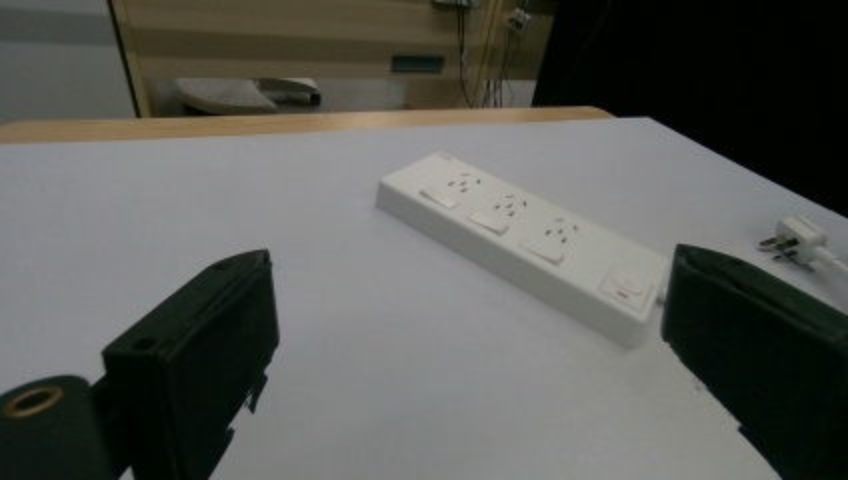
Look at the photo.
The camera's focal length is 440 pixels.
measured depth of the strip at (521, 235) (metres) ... 0.312
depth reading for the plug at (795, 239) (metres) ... 0.381
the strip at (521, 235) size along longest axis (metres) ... 0.212
